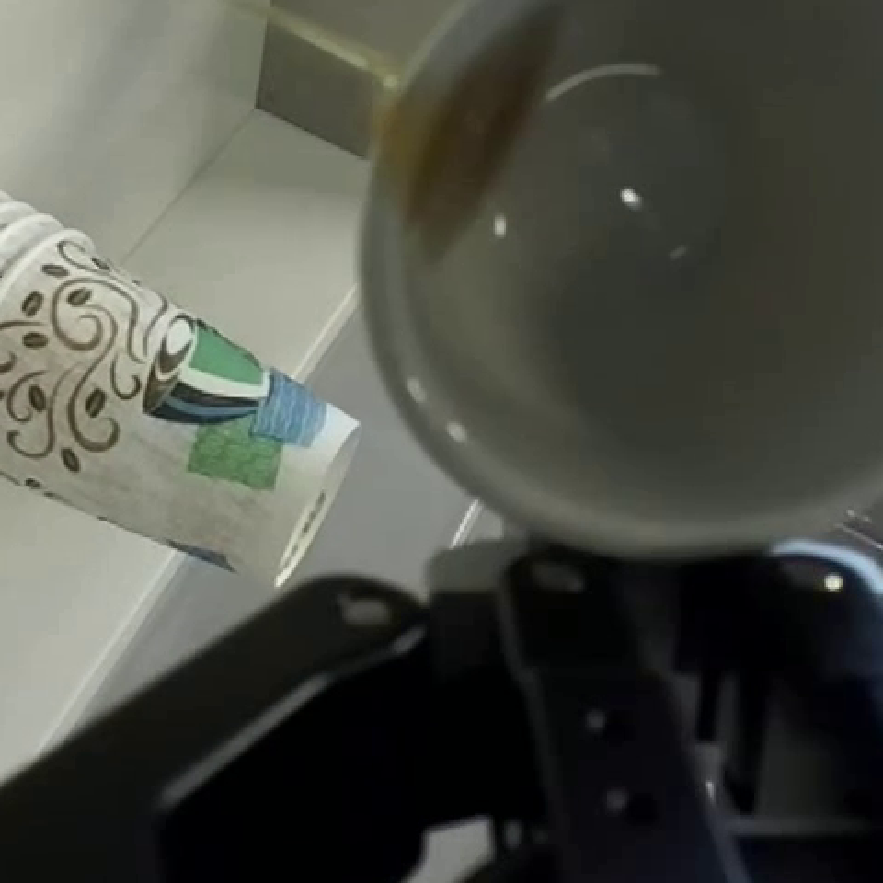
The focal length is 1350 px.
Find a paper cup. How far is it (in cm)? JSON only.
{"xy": [126, 412], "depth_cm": 40.4}
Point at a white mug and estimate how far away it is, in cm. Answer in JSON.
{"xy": [705, 243], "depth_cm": 15.4}
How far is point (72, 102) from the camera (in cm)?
51.1
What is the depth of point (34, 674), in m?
0.525
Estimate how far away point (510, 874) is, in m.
0.092
